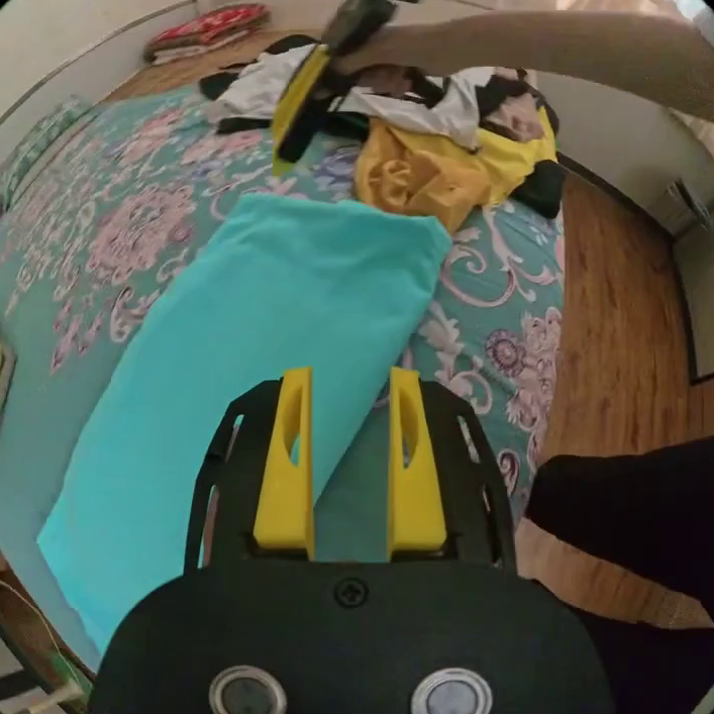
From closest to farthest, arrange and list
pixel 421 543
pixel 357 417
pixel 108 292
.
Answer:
1. pixel 421 543
2. pixel 357 417
3. pixel 108 292

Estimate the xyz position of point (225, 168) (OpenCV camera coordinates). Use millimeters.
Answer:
(-228, -332, 407)

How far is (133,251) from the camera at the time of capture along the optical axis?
35.1 cm

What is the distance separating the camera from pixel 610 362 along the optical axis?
0.982 m

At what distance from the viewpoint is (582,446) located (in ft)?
2.853

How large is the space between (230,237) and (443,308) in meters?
0.268

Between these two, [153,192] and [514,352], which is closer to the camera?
[514,352]

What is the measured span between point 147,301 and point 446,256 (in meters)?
0.394

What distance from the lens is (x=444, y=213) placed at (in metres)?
0.311

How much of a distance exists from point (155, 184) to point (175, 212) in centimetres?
13.5

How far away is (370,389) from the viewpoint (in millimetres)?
246

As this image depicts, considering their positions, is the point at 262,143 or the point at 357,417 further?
the point at 262,143

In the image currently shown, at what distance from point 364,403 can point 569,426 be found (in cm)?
106.8

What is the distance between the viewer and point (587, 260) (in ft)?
3.855

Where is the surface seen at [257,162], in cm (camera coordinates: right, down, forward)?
(-17.1, -33.7, 41.0)

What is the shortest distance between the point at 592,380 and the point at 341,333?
1.223 metres

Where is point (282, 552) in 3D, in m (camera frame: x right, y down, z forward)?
(-0.019, 0.048, 0.058)

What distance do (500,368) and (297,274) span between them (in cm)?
24.0

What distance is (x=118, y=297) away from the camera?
0.326m

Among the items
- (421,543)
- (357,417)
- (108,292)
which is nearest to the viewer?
(421,543)

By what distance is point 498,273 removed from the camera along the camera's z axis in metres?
0.323

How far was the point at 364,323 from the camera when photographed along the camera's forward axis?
0.893ft
